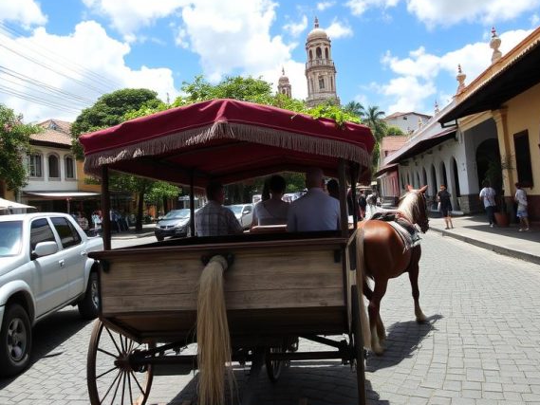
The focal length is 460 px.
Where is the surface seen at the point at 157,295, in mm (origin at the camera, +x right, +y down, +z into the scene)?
(-708, 579, 3001)

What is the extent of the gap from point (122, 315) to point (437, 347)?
3207 millimetres

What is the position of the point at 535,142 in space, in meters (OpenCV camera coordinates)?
(8.10, -1.83, 13.77)

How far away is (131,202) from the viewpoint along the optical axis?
130 feet

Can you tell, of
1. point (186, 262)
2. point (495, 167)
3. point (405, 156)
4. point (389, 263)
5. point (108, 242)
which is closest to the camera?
point (186, 262)

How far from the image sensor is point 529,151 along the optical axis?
565 inches

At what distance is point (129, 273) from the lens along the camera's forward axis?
3.03 meters

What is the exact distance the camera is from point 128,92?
1433 inches

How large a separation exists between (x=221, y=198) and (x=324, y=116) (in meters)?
2.29

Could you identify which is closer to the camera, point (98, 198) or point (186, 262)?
point (186, 262)

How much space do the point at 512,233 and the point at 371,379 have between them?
11.3 m

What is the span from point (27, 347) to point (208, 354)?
3.49 m

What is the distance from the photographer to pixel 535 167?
1405 centimetres

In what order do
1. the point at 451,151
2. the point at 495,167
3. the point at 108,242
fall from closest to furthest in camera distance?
the point at 108,242
the point at 495,167
the point at 451,151

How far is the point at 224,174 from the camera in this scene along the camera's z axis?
17.5 ft

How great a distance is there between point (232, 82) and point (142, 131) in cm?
3021

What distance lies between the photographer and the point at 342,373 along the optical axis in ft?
14.3

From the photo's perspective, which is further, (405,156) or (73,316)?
(405,156)

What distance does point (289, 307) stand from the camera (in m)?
2.82

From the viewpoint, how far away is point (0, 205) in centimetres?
1512

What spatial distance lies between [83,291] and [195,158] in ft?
12.1

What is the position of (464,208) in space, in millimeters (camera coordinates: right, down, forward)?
(9906, 264, 23321)
